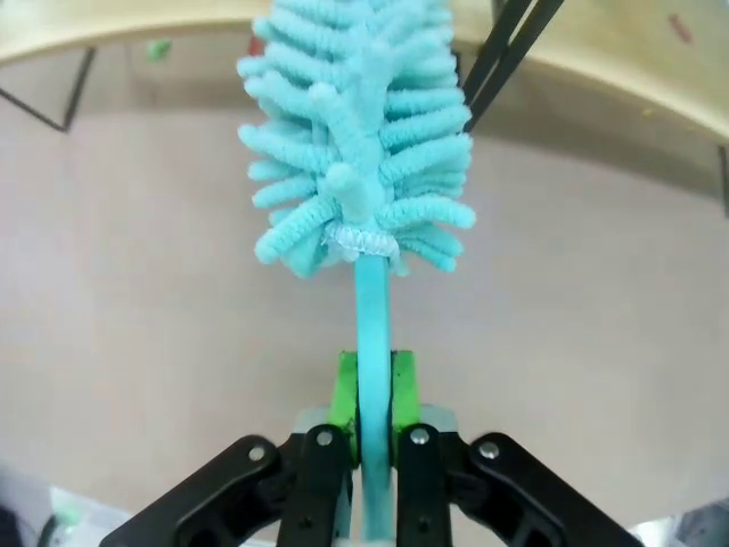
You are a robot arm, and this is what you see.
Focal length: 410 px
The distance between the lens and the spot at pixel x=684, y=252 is 36.4 cm.
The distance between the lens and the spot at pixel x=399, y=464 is 9.1 cm.
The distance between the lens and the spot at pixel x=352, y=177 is 9.7 cm.
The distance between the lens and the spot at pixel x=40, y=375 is 33.7 cm.
